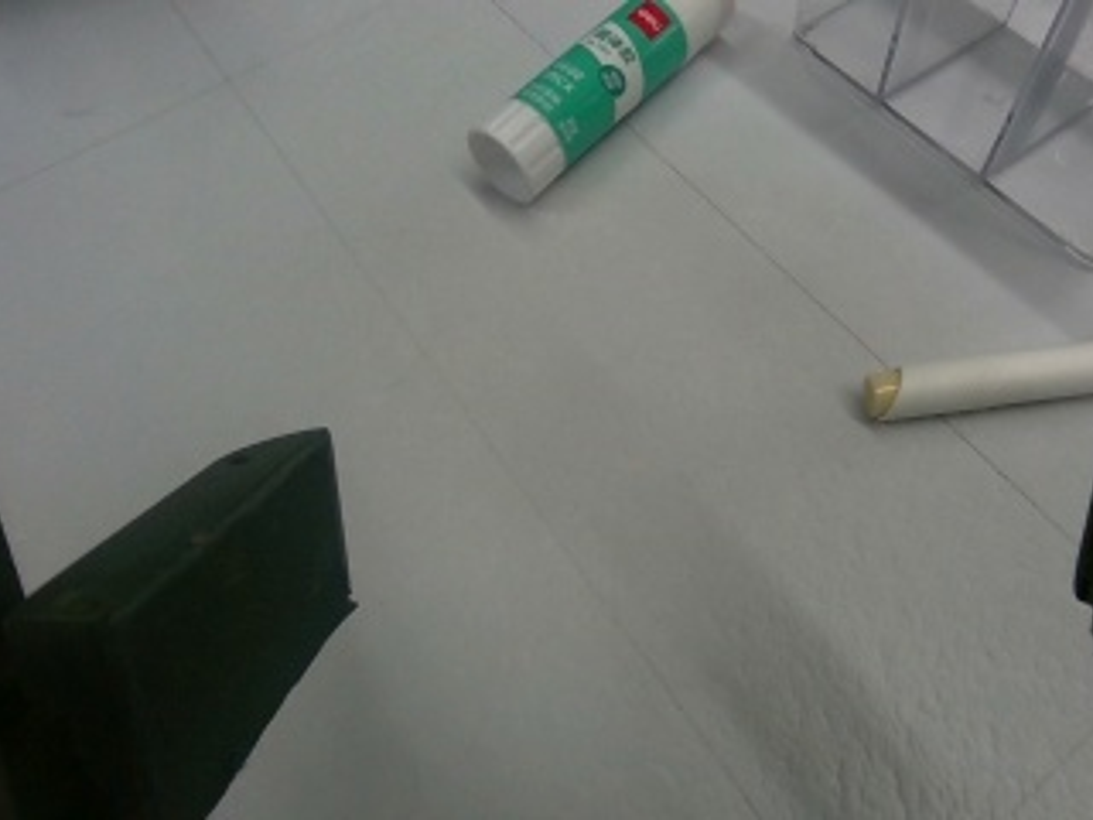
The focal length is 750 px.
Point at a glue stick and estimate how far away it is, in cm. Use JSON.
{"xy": [619, 63], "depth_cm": 21.3}
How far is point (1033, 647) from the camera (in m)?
0.157
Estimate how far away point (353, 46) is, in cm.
25.5
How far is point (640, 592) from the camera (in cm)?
16.7
